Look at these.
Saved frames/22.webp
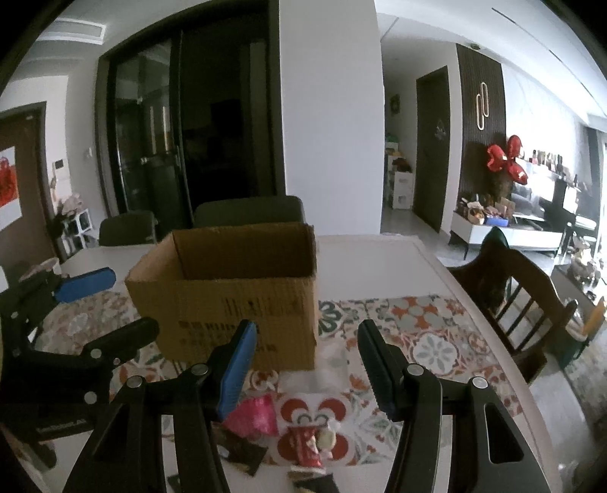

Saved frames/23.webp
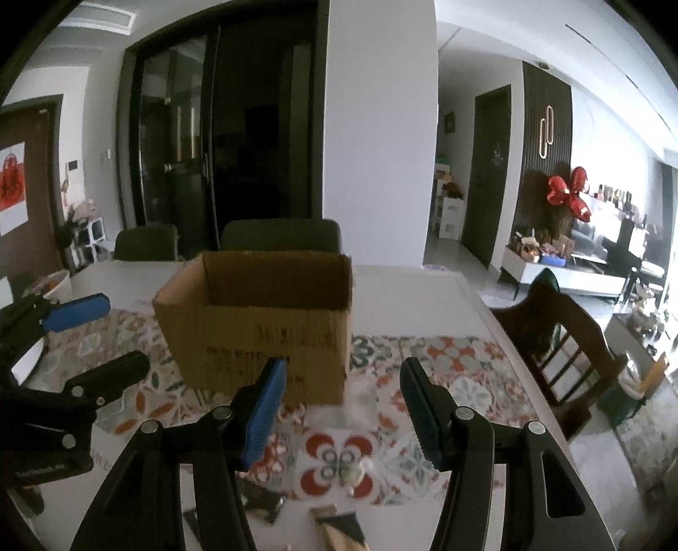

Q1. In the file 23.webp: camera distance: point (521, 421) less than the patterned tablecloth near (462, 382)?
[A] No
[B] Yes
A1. B

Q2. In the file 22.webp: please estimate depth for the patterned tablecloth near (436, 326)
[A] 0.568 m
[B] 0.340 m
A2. B

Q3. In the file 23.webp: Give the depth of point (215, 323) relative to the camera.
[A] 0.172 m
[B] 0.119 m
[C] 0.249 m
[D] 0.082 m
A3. C

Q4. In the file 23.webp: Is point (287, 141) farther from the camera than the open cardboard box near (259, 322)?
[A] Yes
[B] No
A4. A

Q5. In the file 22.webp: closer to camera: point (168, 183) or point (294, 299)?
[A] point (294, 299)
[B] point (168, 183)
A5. A

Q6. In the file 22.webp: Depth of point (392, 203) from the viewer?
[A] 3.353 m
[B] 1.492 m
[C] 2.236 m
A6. A

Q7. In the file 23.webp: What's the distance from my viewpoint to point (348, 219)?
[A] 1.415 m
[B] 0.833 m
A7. A

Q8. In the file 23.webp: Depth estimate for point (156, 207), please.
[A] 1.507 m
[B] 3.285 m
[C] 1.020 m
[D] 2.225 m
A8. A

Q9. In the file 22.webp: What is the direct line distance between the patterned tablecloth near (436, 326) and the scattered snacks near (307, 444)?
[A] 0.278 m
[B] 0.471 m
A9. A

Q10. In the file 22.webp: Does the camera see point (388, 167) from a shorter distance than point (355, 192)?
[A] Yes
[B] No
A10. B

